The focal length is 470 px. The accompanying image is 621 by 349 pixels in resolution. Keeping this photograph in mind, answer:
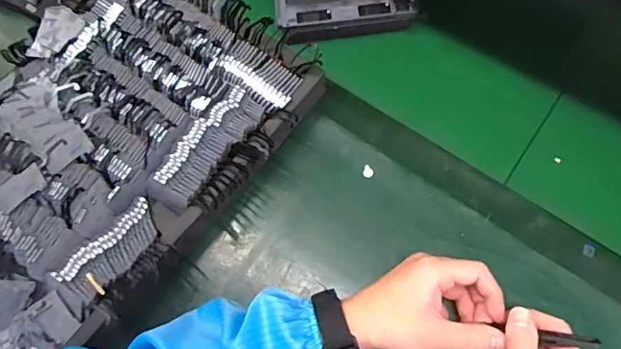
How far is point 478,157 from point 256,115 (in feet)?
0.755

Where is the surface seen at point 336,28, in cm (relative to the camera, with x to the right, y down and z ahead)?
(3.0, -16.9, 53.4)

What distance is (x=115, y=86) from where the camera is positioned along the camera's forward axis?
19.37 inches

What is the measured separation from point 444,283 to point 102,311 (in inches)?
11.45

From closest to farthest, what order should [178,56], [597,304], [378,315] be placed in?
[378,315] < [597,304] < [178,56]

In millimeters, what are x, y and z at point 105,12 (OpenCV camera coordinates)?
(-233, -185, 523)

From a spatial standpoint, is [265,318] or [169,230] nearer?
[265,318]

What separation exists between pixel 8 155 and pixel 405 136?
0.403 metres

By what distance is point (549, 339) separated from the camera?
37.0 centimetres

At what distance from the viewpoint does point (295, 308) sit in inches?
15.38

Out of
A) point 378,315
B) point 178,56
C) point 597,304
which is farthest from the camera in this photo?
point 178,56

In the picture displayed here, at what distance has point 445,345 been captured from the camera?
380mm

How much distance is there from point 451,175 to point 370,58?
16.3 cm

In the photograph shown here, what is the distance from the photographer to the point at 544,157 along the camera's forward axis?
1.596ft

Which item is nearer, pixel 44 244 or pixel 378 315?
pixel 378 315

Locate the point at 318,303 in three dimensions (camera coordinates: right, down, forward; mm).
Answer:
(7, 105, 399)

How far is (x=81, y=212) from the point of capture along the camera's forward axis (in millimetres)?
455

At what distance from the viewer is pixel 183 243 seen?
45.0cm

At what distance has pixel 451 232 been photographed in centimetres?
45.9

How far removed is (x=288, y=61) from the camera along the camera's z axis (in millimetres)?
485

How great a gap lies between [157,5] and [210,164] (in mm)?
205

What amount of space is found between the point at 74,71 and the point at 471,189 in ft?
1.405
